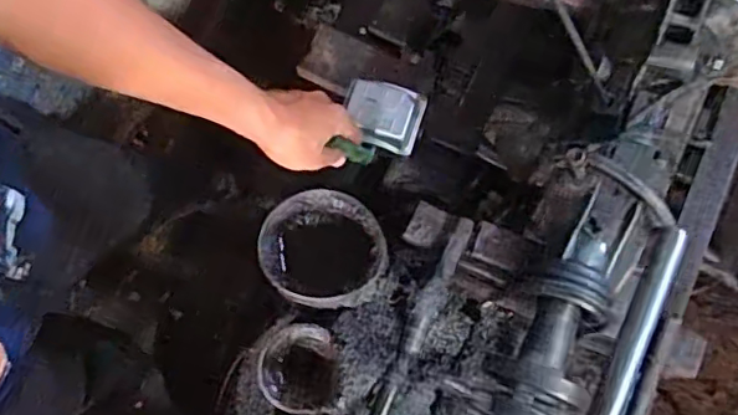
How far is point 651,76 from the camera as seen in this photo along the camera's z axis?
623 mm

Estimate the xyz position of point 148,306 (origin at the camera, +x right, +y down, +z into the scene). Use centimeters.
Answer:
(-43.1, 19.3, 132.6)

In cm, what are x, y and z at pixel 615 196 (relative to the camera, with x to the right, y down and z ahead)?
(20.9, -0.9, 60.9)

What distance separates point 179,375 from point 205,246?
0.257 m

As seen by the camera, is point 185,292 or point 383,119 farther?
point 185,292

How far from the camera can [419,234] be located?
0.678 m

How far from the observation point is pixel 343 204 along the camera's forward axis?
0.702 m

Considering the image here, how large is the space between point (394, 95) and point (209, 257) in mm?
756

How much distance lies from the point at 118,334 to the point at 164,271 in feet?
0.490

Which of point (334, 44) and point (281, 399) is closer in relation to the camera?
point (281, 399)

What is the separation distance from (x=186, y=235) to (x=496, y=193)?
818 mm

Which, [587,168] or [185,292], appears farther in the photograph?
[185,292]

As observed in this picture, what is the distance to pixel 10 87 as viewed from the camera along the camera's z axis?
0.938 metres

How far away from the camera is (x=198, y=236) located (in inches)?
54.16

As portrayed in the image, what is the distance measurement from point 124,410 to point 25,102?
23.28 inches

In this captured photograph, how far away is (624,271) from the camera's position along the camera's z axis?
2.122 ft

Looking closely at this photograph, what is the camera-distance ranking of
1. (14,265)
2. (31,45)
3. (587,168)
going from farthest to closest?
(587,168) > (14,265) > (31,45)

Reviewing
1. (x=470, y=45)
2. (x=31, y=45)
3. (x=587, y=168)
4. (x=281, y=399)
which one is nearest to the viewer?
(x=31, y=45)

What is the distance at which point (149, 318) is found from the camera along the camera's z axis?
1317 mm

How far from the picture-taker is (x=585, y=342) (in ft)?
2.338

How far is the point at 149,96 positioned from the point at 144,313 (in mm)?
919

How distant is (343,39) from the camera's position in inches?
49.54

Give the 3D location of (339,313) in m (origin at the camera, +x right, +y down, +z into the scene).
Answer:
(-0.028, 0.101, 0.662)
